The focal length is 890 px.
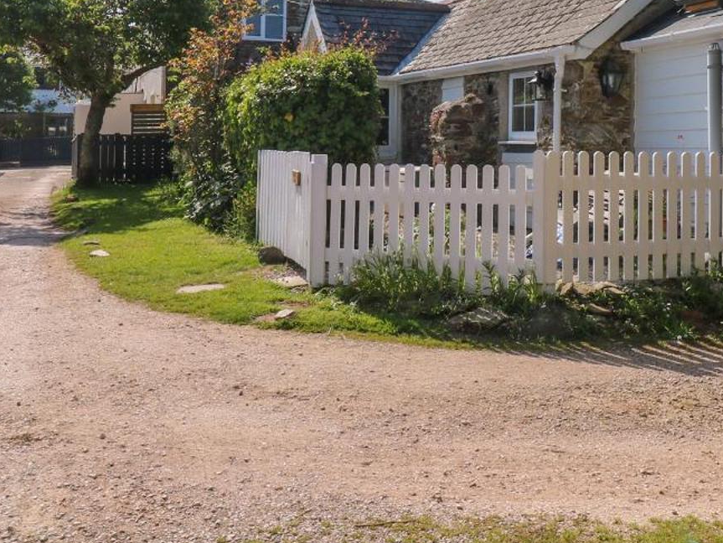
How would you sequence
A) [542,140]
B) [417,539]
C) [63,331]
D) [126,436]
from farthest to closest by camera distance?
1. [542,140]
2. [63,331]
3. [126,436]
4. [417,539]

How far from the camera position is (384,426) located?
19.6 feet

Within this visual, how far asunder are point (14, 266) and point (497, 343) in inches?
292

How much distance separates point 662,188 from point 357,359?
13.2ft

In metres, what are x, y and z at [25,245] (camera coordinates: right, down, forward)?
(-5.37, -0.49, 14.88)

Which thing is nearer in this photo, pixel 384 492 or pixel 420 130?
pixel 384 492

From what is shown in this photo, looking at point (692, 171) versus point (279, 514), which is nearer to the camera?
point (279, 514)

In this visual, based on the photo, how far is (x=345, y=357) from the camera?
7.66m

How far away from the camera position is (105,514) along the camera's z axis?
14.9ft

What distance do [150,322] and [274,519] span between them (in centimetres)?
484

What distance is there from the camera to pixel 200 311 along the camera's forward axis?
9341 millimetres

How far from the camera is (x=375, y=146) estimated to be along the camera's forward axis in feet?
43.5

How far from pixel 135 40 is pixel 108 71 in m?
1.31

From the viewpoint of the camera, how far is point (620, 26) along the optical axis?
501 inches

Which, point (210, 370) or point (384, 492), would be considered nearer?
point (384, 492)

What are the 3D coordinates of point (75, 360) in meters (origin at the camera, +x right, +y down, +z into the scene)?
(-2.29, 0.68, 7.59)

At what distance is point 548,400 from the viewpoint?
6526mm

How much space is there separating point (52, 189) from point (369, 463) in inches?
950

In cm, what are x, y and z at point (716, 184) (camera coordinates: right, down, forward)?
(395, -96, 955)

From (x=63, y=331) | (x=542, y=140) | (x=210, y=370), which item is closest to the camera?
(x=210, y=370)

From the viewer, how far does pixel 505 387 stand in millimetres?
6851

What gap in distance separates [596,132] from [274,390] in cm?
824

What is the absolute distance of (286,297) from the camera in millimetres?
9516
